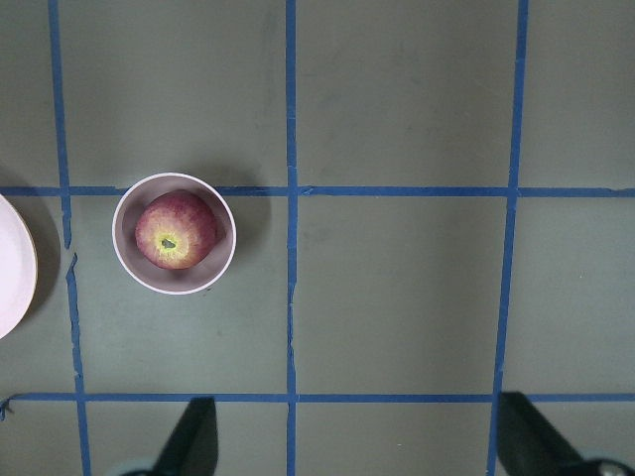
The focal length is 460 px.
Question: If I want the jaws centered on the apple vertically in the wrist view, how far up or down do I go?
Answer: 0.037 m up.

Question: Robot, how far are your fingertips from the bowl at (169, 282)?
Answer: 0.357 m.

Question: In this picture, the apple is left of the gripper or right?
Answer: Left.

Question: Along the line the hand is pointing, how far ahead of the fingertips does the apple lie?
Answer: 0.286 m.

